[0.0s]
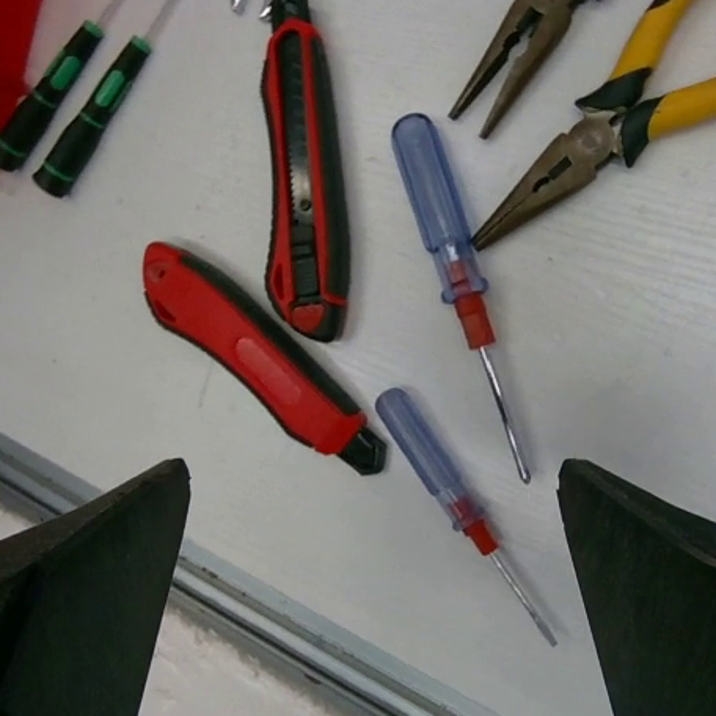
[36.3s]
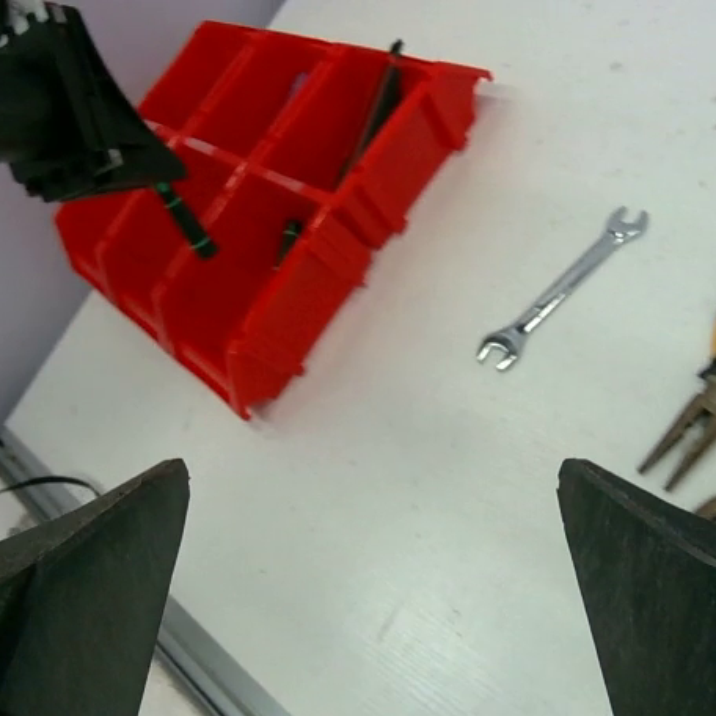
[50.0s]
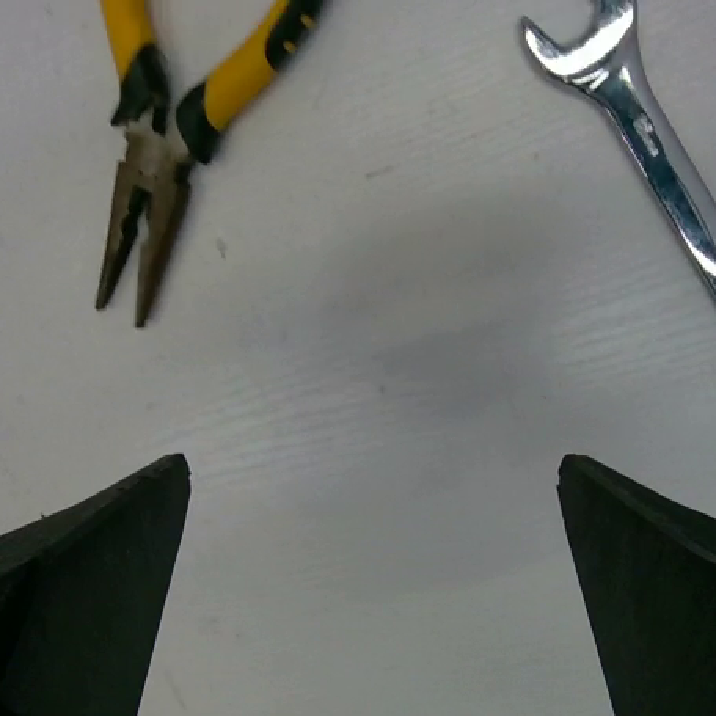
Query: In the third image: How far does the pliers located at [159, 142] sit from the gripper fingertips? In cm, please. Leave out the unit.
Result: 13.7
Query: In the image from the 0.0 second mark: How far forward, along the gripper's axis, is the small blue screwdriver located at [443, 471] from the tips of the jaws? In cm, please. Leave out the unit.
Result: 6.9
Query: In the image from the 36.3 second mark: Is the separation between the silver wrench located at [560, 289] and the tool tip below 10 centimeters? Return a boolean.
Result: False
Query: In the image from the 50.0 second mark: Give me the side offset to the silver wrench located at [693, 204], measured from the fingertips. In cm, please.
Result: right 10.3
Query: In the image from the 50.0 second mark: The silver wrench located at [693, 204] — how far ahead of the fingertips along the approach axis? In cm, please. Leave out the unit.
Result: 9.0
